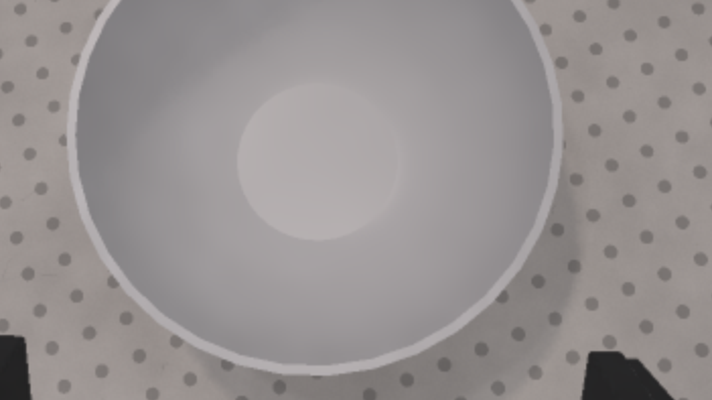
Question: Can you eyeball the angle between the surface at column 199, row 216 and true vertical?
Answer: 49°

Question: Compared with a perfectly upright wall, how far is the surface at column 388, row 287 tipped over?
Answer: 40°

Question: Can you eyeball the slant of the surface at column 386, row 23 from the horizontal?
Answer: 51°

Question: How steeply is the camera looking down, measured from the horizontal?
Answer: 81°

